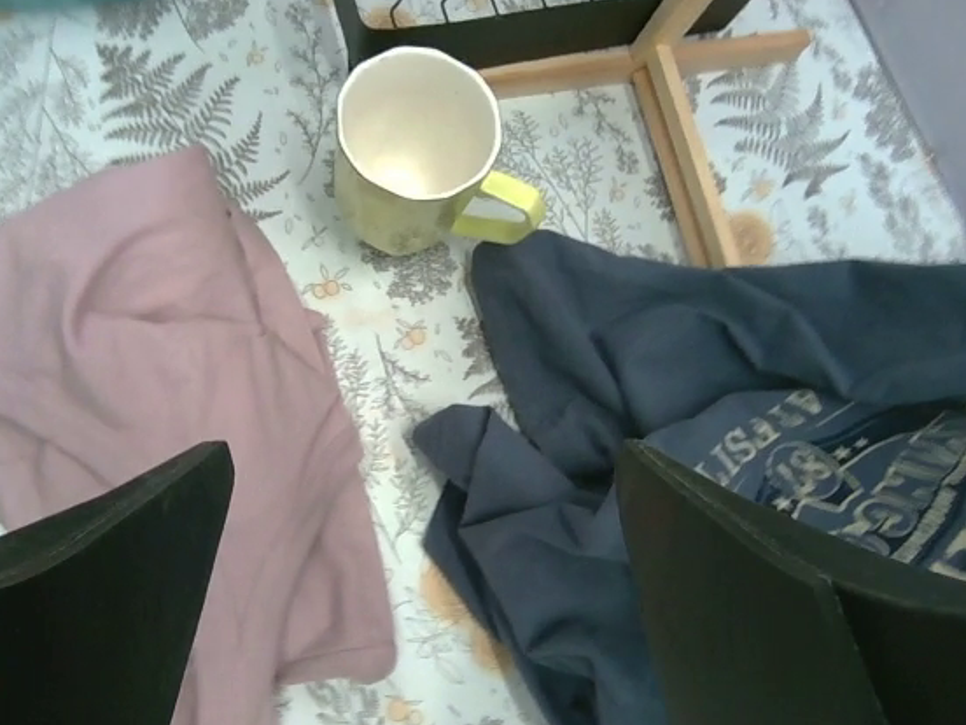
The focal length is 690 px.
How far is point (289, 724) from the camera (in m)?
0.38
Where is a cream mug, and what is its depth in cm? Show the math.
Location: (417, 112)
Endpoints: (422, 48), (443, 236)
Apparent size = √((443 − 422)² + (236 − 48)²) = 189 px
Real size ≈ 9.8 cm
Distance = focal length × real size / apparent size = 690 × 9.8 / 189 = 35.8 cm
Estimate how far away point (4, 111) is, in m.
0.42
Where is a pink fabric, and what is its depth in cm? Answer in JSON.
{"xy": [130, 326], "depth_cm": 35.4}
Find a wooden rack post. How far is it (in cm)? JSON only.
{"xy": [655, 63], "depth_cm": 45.7}
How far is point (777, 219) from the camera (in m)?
0.49
